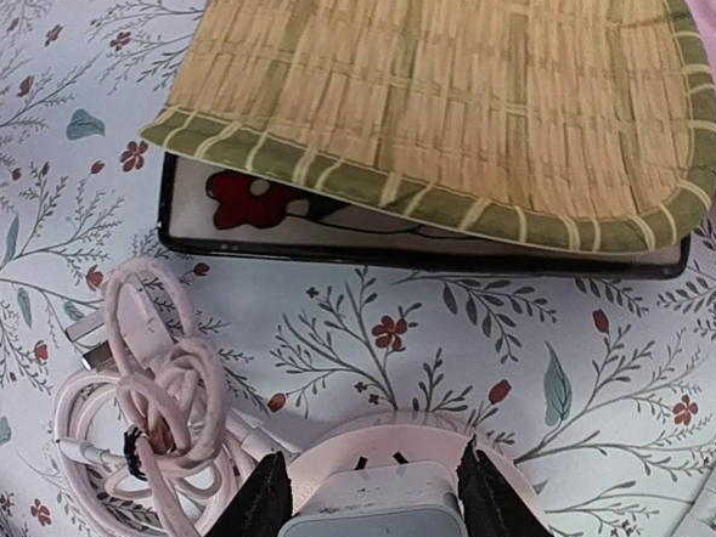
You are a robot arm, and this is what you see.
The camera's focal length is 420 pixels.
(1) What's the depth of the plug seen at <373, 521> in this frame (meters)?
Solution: 0.076 m.
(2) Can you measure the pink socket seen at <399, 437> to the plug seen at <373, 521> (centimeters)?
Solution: 5.6 cm.
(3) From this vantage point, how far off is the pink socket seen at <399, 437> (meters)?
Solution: 0.131 m.
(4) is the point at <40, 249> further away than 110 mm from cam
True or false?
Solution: True.
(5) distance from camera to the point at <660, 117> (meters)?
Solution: 0.121 m.
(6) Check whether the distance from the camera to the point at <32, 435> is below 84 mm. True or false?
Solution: False.
